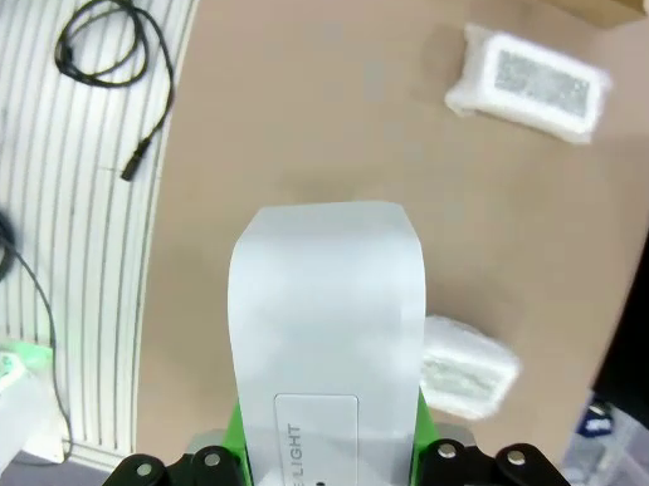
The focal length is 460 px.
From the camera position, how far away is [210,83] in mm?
447

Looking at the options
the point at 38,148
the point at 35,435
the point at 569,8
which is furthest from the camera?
the point at 35,435

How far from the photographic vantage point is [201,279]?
1.608 ft

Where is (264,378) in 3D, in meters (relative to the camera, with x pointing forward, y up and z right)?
(0.114, -0.035, -0.015)

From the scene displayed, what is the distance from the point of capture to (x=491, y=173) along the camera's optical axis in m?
0.477

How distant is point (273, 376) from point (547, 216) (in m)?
0.470

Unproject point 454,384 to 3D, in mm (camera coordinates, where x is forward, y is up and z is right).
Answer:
(461, -151, 140)

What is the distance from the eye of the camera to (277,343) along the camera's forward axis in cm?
11.1

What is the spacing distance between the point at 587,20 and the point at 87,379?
2.893 ft

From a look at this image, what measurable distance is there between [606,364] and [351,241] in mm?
737

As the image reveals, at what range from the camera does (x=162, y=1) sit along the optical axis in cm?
54.0

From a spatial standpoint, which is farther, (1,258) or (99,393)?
(99,393)

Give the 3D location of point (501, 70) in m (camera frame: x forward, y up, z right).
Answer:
(0.401, 0.169, 0.170)

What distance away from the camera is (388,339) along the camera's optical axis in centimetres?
11.0

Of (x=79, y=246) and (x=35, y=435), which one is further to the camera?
(x=35, y=435)

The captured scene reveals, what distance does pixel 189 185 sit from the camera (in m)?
0.468

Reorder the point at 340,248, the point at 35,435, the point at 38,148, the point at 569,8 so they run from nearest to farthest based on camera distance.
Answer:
the point at 340,248, the point at 569,8, the point at 38,148, the point at 35,435

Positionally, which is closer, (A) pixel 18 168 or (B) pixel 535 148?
(B) pixel 535 148

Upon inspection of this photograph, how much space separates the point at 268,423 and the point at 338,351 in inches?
1.20

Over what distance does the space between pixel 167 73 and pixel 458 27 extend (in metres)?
0.373

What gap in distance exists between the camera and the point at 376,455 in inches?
4.77

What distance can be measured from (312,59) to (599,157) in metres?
0.352

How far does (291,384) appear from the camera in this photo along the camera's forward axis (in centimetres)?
11.4
